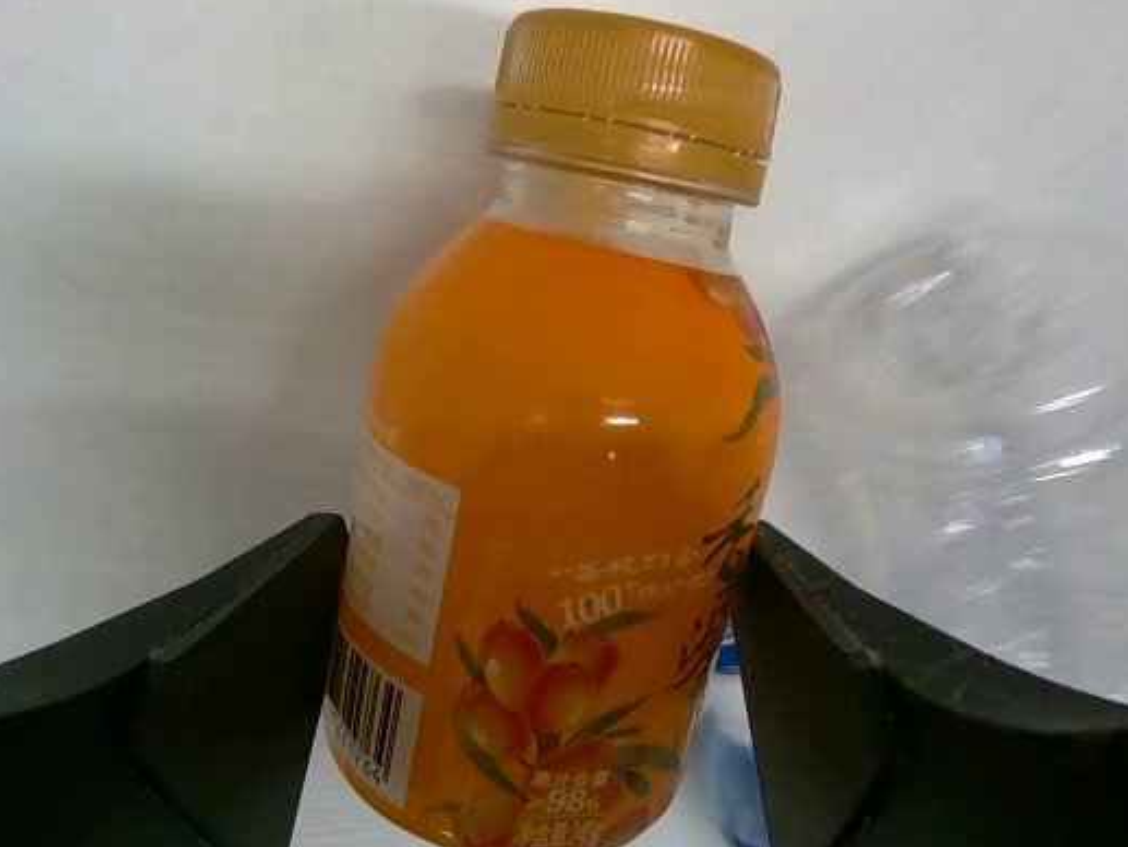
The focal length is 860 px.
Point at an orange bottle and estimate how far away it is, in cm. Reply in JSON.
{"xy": [561, 498], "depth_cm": 10.5}
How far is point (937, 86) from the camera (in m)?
0.180
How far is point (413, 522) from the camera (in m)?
0.112
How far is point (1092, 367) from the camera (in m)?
0.220
